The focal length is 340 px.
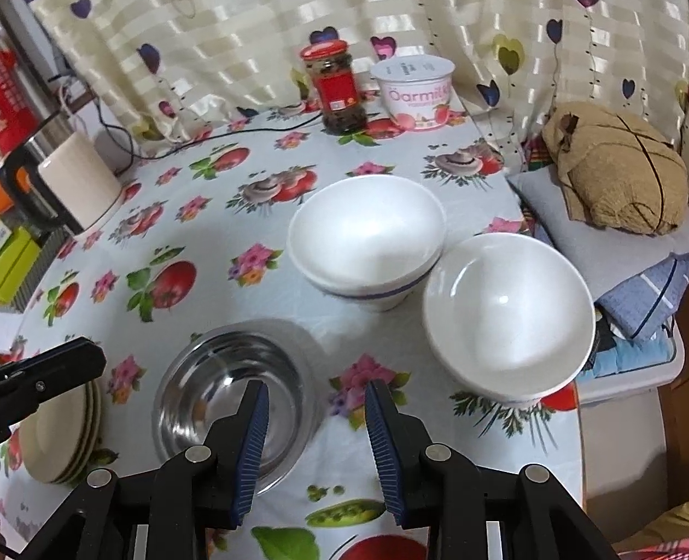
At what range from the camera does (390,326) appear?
256mm

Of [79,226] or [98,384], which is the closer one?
[98,384]

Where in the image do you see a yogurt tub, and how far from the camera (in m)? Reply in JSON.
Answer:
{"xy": [414, 94], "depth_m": 0.373}

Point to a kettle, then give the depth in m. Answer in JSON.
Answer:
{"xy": [62, 188], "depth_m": 0.413}

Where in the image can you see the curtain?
(286,0)

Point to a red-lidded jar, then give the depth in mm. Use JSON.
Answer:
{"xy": [336, 87], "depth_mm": 394}

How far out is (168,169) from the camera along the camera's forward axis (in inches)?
21.69

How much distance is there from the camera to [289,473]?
0.20 metres

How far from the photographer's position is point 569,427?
0.17 m

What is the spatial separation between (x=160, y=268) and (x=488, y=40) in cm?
61.8

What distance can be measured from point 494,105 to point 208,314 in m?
0.51

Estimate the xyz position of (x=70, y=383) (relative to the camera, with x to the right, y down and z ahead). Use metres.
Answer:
(-0.128, 0.047, 0.114)

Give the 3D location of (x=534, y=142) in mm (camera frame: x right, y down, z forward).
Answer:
(383, -277, 555)

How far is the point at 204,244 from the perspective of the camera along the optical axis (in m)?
0.37

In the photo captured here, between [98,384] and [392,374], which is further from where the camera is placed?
[98,384]

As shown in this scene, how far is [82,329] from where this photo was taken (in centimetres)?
34.1

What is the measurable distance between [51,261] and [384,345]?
26.97 inches

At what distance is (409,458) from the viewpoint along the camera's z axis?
7.6 cm

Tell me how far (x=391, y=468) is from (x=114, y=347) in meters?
0.36

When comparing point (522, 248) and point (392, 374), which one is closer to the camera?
point (522, 248)

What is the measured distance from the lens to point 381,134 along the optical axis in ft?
1.43
